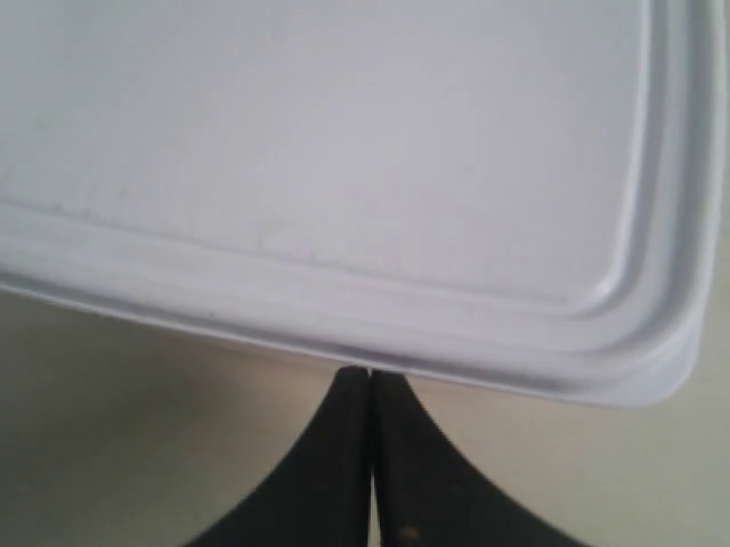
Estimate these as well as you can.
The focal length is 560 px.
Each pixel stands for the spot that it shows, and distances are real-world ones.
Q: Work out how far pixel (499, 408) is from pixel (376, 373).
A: 67 millimetres
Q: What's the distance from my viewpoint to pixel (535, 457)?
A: Somewhere near 158 millimetres.
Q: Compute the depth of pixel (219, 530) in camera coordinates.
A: Somewhere near 64 millimetres.
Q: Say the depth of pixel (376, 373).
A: Roughly 112 millimetres.
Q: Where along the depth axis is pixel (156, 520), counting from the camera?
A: Estimated at 161 millimetres.
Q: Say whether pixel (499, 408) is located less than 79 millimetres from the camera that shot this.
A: no
